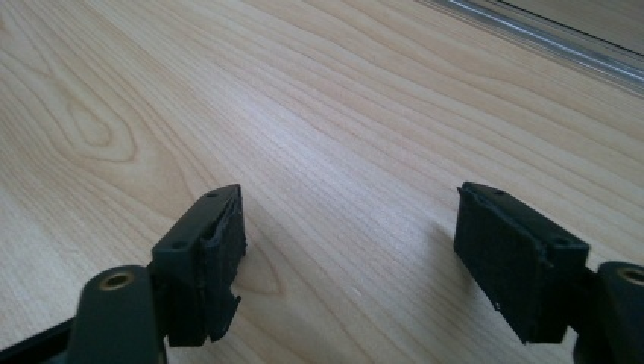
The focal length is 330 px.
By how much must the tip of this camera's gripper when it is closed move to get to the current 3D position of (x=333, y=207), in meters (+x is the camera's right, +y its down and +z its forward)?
(-0.005, 0.002, 0.002)

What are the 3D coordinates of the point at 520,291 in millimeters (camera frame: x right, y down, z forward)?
(41, 23, 67)

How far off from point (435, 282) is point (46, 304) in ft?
0.39

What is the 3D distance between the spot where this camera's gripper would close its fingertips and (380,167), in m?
0.02

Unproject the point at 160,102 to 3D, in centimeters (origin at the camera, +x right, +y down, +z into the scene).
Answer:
(-6.8, -3.3, 13.8)

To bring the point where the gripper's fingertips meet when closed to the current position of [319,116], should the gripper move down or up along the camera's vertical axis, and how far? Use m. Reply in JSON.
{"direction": "up", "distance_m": 0.033}

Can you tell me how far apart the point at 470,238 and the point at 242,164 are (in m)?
0.08

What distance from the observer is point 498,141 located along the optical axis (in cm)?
12.7

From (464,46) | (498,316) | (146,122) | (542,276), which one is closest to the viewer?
(542,276)

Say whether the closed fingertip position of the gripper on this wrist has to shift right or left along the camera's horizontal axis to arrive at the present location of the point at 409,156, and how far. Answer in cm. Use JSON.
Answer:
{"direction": "right", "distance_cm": 2.4}

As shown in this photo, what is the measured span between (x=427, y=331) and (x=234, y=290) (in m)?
0.06

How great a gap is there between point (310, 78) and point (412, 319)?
0.10 m

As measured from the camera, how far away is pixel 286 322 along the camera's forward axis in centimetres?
9.7

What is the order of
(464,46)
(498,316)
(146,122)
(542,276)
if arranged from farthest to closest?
1. (464,46)
2. (146,122)
3. (498,316)
4. (542,276)

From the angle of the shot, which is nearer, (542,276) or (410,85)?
(542,276)

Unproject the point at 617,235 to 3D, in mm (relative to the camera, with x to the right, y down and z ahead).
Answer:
(99, 18, 110)

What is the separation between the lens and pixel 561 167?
12.2cm

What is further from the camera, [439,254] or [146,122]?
[146,122]

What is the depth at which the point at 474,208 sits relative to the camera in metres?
0.08

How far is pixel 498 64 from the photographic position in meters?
0.15

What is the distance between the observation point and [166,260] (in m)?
0.06

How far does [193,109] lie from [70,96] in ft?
0.18

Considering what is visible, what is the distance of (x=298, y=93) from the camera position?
0.459 feet

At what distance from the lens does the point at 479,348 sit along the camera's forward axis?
0.09 metres

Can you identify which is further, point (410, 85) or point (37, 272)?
point (410, 85)

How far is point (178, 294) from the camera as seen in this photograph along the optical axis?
63 mm

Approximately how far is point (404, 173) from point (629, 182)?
0.08m
